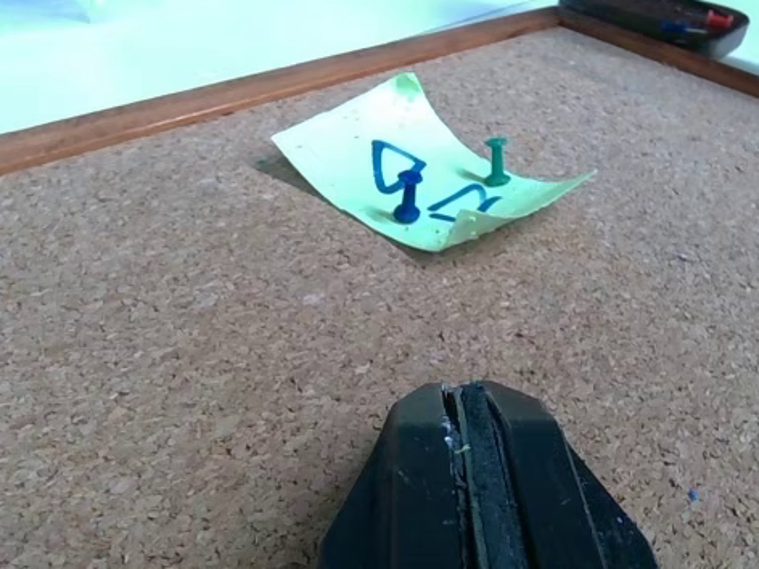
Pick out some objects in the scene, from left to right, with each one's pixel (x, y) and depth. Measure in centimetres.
yellow-green sticky note: [352, 153], 18.4 cm
blue push pin: [406, 212], 16.5 cm
green push pin: [499, 177], 18.2 cm

